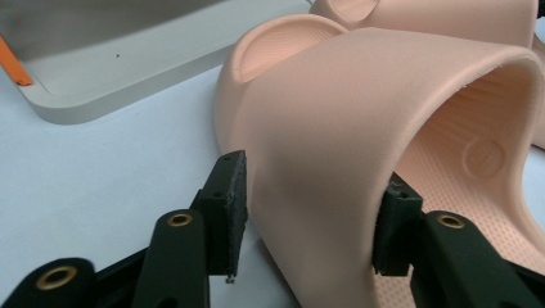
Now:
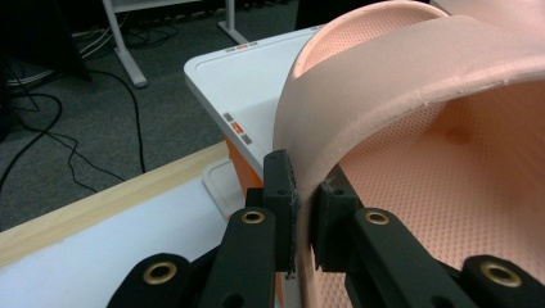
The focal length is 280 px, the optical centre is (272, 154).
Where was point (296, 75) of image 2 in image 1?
moved
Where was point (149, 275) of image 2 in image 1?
on the gripper
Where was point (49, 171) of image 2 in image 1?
out of view
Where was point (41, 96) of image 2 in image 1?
out of view
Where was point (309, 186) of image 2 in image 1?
moved
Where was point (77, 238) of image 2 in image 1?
out of view
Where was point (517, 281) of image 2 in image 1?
on the gripper
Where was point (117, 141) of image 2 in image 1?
out of view
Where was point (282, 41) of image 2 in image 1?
out of view
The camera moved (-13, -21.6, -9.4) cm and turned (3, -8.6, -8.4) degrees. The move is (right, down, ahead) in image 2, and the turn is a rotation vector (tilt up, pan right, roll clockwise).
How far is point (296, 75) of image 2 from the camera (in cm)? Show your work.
Same point in image 1: it moved, so can't triangulate
Depth ≈ 14.0 cm
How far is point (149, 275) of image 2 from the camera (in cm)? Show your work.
Same point in image 1: it moves with the camera, so can't triangulate
Depth ≈ 5.7 cm
